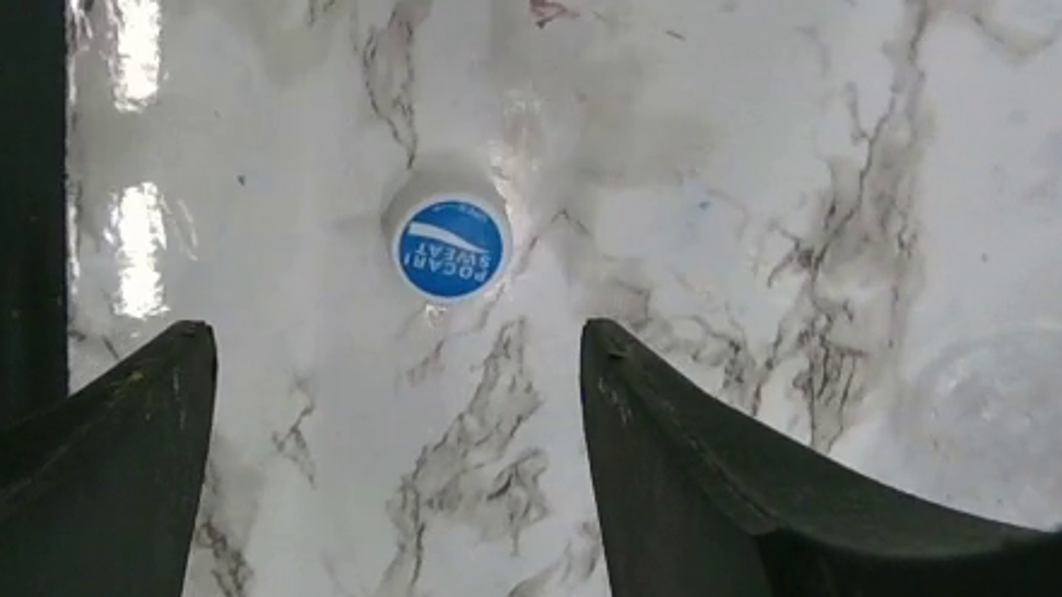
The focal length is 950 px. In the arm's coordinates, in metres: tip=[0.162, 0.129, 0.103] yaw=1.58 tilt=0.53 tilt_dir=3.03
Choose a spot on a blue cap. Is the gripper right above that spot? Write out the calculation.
Blue cap: pixel (451, 246)
Going straight down, the gripper lands at: (380, 179)
Gap right in the image ≈ 0.016 m
Gap up in the image ≈ -0.012 m
Image right, in the arm's axes = (cos(yaw), sin(yaw)) = (cos(1.58), sin(1.58)) = (-0.009, 1.000)
Image up, in the arm's axes = (-sin(yaw), cos(yaw)) = (-1.000, -0.009)
Move = gap right × image right + gap up × image up = 0.016 × (-0.009, 1.000) + (-0.012) × (-1.000, -0.009) = (0.012, 0.016) m
Goal = tip + move = (0.162, 0.129) + (0.012, 0.016) = (0.174, 0.145) m
Distance to move = √(0.012² + 0.016²) = 0.02000 m
Lined up (within 0.02 m)? 0.02000 ≥ 0.02, so no
